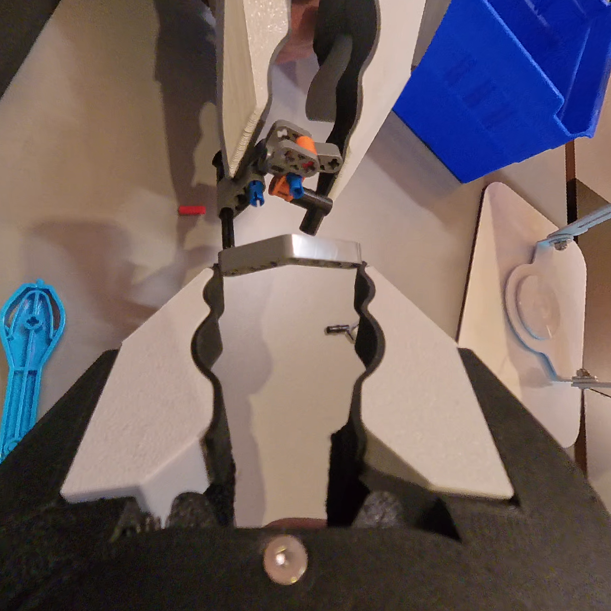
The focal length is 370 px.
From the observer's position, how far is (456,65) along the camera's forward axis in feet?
0.896

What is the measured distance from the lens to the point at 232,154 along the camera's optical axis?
12.9cm

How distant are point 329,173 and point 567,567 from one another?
0.127 meters

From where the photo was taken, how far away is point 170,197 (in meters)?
0.219

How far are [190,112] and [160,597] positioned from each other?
0.256 metres

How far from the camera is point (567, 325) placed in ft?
1.266

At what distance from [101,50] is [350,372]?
0.833 feet

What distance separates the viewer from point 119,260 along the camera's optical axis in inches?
7.81

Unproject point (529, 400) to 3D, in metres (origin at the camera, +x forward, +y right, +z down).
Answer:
(0.339, 0.198, 0.084)

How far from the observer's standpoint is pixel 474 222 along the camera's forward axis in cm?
35.7

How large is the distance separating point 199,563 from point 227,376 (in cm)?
17.1

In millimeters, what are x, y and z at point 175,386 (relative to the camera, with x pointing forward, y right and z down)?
(79, -28, 17)

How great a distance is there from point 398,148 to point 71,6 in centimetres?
24.9

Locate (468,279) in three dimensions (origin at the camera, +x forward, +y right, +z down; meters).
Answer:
(0.332, 0.142, -0.023)

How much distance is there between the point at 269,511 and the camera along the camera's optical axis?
8.38 inches

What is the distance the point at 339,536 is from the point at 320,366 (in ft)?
0.640

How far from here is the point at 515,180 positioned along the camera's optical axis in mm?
404

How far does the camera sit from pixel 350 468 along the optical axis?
0.235 meters
